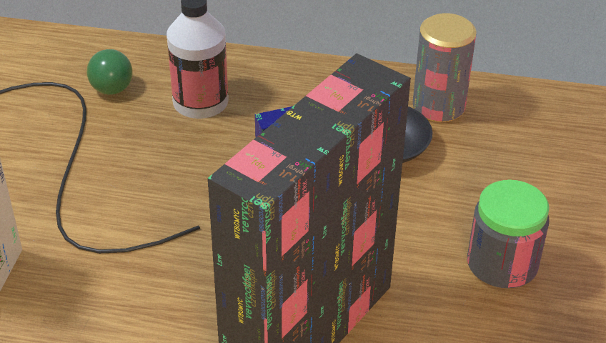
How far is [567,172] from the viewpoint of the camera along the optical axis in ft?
4.287

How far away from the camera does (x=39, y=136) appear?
134.4cm

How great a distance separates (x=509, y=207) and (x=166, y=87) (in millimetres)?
498

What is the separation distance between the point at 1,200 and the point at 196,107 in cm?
30.5

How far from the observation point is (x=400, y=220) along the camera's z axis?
1247 mm

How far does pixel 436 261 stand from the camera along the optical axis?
3.946 ft

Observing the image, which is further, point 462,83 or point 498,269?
point 462,83

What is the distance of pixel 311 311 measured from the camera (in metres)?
1.023

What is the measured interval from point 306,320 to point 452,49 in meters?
0.420

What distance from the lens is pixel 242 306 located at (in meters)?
0.965

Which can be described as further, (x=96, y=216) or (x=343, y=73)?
(x=96, y=216)

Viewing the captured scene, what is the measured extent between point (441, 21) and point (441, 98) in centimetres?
9.4

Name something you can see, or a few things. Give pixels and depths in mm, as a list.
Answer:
- can [444,66]: 1306 mm
- bottle [197,61]: 1310 mm

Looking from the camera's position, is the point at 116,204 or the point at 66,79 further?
the point at 66,79

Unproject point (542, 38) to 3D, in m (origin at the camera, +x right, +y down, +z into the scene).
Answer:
(0.553, -0.307, 2.570)

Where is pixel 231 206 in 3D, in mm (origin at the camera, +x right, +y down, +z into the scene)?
(-57, 28, 886)

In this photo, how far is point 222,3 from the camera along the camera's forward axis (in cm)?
265.9

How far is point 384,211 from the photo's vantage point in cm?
106.6
